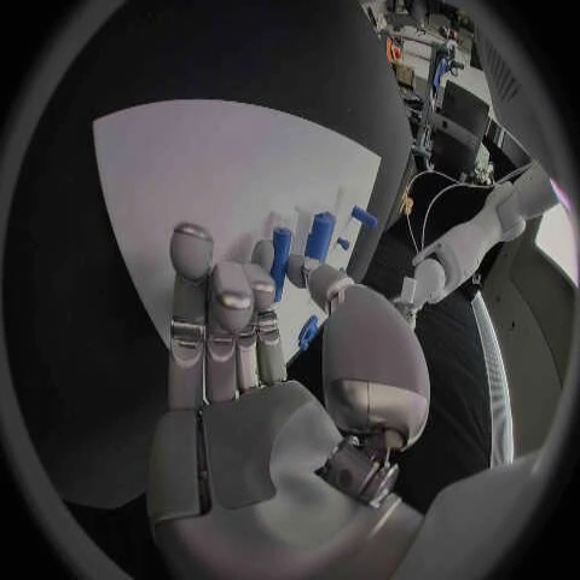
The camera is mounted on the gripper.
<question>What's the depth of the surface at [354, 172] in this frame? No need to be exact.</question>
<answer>20 cm</answer>
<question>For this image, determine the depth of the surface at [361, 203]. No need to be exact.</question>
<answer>27 cm</answer>
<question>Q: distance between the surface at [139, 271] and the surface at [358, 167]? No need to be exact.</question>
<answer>27 cm</answer>
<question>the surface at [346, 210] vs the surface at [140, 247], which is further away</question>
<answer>the surface at [346, 210]</answer>
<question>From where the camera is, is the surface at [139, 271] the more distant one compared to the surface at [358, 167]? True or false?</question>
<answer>false</answer>
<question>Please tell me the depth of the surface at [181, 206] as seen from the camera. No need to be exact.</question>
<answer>8 cm</answer>
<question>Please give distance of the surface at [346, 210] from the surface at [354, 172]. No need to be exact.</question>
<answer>5 cm</answer>
